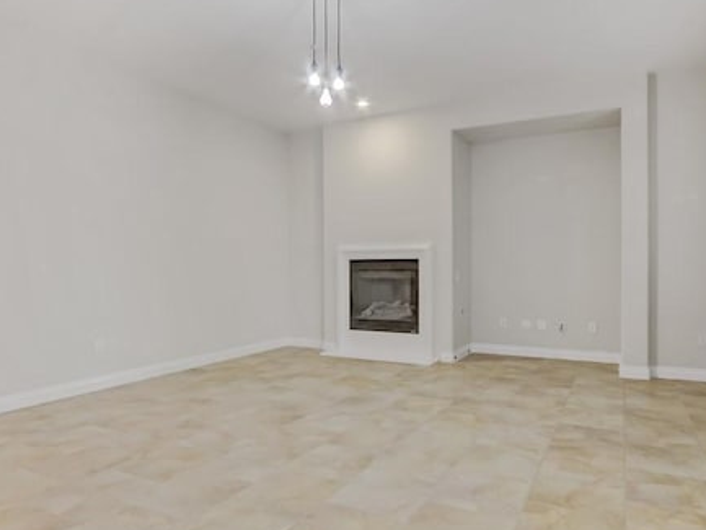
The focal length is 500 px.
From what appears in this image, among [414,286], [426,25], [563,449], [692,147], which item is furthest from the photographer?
[414,286]

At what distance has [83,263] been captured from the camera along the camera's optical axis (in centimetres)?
459

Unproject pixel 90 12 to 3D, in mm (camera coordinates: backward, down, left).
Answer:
(-3810, -1837, 1898)

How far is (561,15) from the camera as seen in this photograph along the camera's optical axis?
3658mm

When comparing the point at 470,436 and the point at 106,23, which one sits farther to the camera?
the point at 106,23

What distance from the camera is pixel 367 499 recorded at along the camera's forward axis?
91.3 inches

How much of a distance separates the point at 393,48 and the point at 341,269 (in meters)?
2.80

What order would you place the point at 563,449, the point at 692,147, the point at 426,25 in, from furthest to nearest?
the point at 692,147
the point at 426,25
the point at 563,449

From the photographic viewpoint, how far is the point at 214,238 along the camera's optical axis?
595 centimetres

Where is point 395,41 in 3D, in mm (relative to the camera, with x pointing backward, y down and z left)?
(-4138, -1836, -358)

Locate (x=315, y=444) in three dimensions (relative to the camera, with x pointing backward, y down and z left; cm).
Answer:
(-308, 110, 22)

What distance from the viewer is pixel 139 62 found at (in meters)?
4.72

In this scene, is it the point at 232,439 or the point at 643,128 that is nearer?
the point at 232,439

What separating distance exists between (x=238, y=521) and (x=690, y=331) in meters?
4.40

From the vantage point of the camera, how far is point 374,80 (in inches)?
197

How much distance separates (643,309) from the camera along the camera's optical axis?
4659mm

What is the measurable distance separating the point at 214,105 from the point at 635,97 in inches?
177

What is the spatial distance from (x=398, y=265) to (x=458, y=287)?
76cm

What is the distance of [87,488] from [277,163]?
16.6ft

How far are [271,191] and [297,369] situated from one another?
2.59 meters

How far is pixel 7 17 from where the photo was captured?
3.93 m

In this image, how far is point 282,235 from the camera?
23.0 ft

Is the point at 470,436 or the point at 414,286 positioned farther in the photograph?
the point at 414,286
